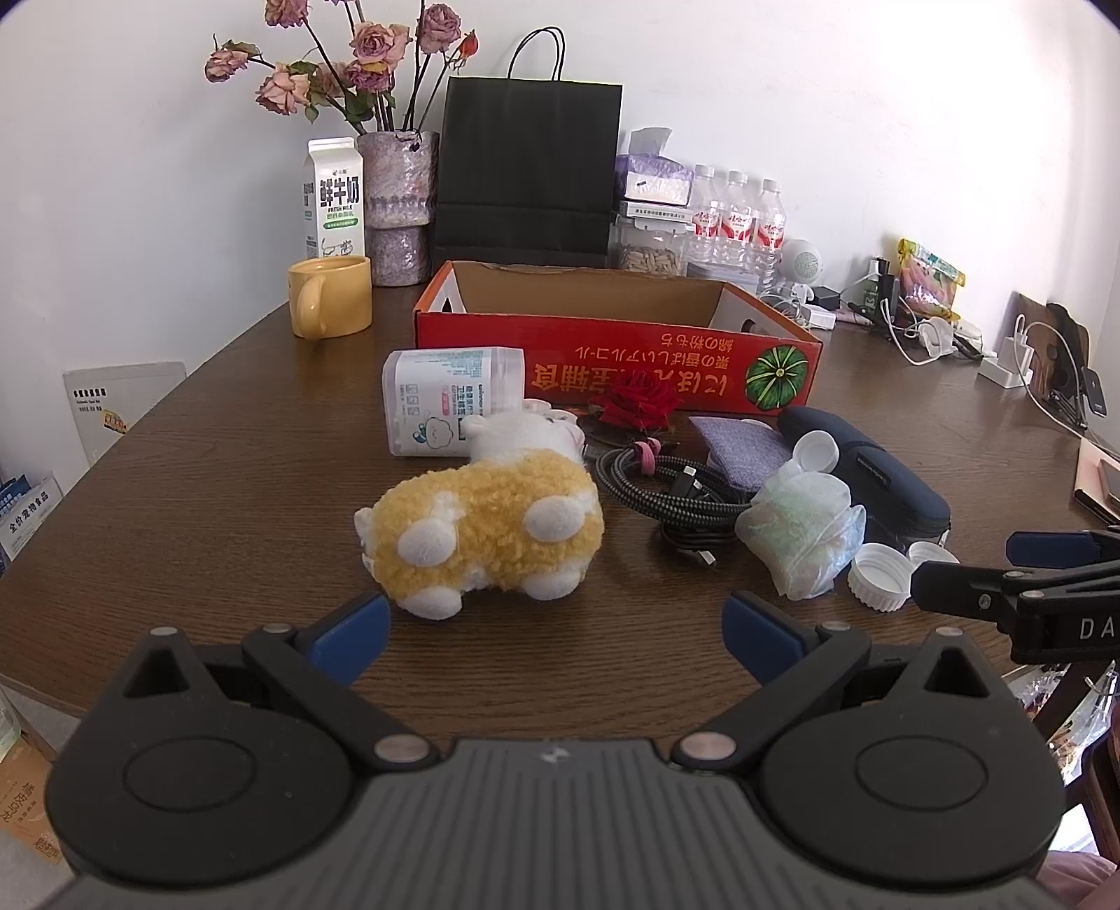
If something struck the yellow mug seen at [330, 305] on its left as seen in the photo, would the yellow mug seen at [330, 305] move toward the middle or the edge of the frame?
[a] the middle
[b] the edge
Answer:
[a] the middle
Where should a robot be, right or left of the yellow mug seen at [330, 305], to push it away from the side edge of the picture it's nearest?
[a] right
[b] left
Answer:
[b] left
